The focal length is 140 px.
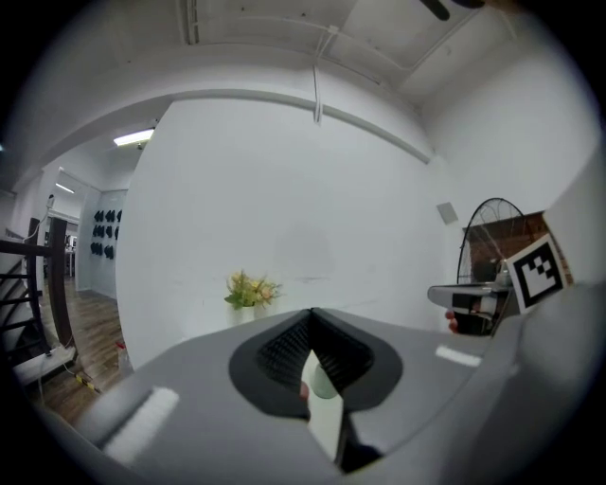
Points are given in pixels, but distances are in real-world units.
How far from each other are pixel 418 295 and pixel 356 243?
658mm

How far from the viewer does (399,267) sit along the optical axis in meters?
0.79

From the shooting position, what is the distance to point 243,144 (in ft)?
2.03

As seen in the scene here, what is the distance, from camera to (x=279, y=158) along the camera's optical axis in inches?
26.03

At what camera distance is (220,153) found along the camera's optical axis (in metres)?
0.58

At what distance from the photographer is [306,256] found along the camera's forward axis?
2.087 feet

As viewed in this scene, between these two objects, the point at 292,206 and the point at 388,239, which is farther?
the point at 388,239

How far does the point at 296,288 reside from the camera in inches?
23.89

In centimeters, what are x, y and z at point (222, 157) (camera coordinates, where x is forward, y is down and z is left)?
(58.2, -41.2, 40.1)

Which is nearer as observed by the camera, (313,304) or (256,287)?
(256,287)

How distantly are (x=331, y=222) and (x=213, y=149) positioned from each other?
2.324 ft

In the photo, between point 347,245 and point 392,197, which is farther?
point 392,197

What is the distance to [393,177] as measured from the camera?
0.89 metres

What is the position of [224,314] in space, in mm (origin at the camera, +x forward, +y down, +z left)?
(509, 302, 328)

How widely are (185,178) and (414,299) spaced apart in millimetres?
1519

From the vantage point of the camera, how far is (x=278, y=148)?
0.67m

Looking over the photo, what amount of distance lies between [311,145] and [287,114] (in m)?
0.29

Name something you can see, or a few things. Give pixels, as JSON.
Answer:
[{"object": "cup", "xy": [323, 383]}]
